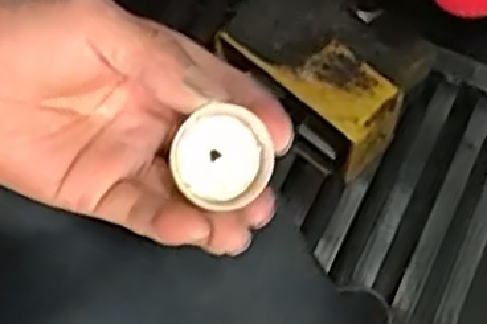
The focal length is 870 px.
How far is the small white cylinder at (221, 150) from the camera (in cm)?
35.4
